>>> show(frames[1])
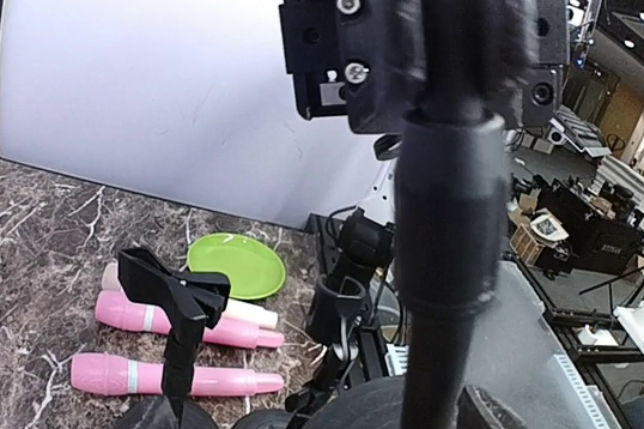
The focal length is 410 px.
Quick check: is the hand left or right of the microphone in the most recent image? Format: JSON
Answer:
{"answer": "right"}
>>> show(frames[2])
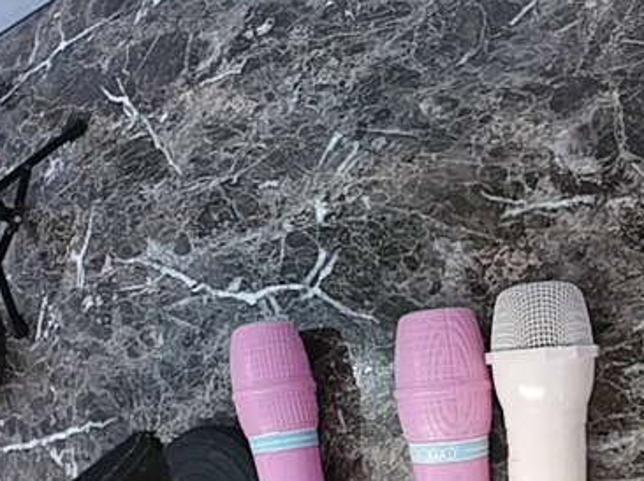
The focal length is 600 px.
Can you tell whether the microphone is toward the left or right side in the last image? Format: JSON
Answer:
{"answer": "right"}
